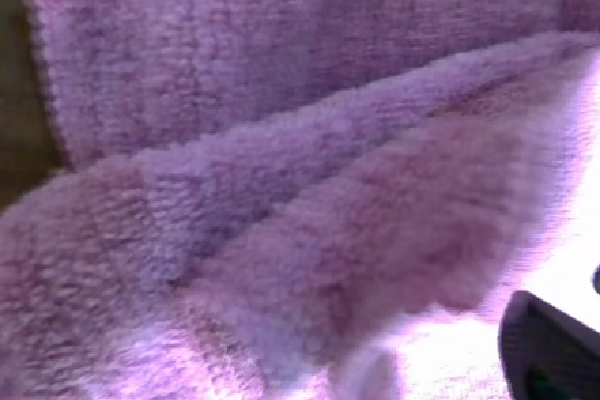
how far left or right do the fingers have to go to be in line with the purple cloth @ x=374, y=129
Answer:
Right: 1.5cm
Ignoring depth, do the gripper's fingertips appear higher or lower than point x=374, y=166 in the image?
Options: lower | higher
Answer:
lower
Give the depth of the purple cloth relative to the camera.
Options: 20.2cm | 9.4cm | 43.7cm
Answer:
9.4cm
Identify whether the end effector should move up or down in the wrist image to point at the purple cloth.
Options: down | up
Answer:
up
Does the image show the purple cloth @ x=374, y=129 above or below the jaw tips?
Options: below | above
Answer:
above
